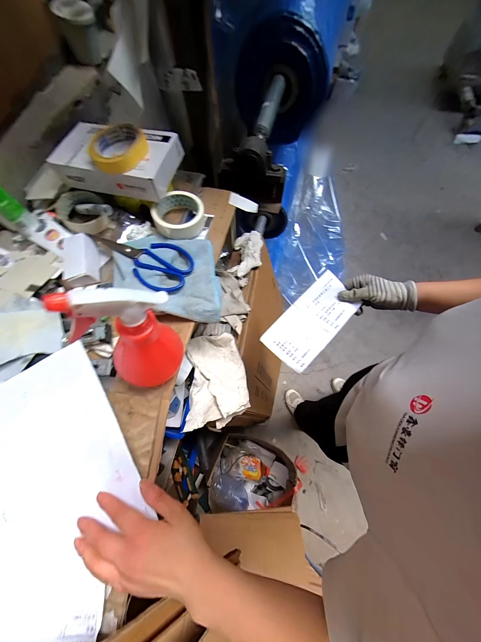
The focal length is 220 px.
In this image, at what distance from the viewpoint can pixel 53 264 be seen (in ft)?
1.36

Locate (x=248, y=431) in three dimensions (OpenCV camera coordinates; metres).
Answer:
(0.043, 0.609, 1.237)

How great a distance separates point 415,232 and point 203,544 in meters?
2.41

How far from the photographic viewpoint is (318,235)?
1.68 metres

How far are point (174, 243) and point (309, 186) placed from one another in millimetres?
1830

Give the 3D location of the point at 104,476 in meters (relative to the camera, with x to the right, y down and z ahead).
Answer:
(-0.185, 0.211, 0.305)

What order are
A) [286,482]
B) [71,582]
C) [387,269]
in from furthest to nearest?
[387,269]
[286,482]
[71,582]

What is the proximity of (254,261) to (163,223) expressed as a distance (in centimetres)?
26.5

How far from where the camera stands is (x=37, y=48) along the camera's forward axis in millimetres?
481

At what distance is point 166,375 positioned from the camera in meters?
0.34

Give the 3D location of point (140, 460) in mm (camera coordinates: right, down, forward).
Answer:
(-138, 192, 311)

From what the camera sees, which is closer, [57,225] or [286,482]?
[57,225]

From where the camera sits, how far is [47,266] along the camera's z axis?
16.17 inches

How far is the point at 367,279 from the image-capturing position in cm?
43.7

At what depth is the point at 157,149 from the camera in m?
0.40

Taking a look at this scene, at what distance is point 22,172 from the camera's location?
1.462ft

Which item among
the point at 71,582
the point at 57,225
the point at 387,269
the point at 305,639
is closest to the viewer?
the point at 305,639

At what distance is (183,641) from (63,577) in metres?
0.17

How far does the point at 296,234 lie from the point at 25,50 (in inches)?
47.06

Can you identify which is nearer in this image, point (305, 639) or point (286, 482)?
point (305, 639)

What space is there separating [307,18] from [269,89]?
165 millimetres

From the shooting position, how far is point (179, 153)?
435 millimetres
